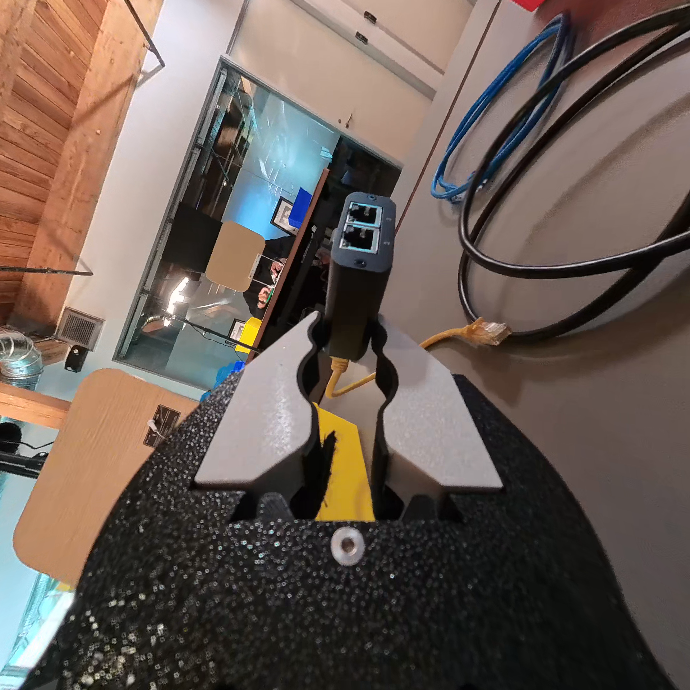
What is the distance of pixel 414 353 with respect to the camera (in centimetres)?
10.4

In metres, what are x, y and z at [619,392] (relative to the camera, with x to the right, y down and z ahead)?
(0.104, 0.018, 0.110)

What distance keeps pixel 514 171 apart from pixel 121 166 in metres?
4.384

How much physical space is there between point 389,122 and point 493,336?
4.593 meters

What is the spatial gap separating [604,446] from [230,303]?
4.004m

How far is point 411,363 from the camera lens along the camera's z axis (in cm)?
9.9

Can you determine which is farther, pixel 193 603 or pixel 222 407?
pixel 222 407

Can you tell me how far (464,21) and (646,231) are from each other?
550.2 cm

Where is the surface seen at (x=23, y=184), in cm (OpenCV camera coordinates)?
(-307.4, -153.3, 277.1)

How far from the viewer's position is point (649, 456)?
0.095 meters

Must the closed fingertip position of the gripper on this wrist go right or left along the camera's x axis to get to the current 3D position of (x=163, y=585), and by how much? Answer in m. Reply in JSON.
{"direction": "left", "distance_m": 0.028}

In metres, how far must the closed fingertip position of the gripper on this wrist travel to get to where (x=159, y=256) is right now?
4.240

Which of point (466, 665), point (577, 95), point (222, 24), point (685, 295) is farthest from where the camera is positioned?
point (222, 24)

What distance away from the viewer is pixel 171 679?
37 millimetres

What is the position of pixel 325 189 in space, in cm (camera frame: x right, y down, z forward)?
(-11.1, -89.7, 167.0)

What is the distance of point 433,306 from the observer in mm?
269

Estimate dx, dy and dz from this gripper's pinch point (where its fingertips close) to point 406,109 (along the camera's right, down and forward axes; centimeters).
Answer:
(79.4, -302.4, 357.8)

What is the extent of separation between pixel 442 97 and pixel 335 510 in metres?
0.703

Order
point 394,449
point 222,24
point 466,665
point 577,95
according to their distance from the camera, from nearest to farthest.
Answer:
point 466,665 < point 394,449 < point 577,95 < point 222,24

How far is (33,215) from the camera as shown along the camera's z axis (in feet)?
9.759

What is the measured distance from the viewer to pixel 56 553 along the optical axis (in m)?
0.465

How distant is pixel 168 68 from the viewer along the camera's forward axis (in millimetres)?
3134

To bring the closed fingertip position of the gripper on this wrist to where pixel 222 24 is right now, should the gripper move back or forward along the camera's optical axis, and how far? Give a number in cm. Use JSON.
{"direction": "forward", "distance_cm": 300.6}

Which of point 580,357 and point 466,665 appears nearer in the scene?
point 466,665

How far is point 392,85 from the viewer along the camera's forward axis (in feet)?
11.951

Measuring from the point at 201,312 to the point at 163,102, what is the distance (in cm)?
230.6

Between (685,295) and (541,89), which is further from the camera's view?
(541,89)
